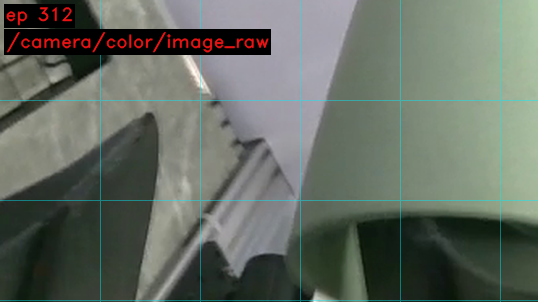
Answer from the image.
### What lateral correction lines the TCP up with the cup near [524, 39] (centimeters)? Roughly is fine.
Right 5 cm

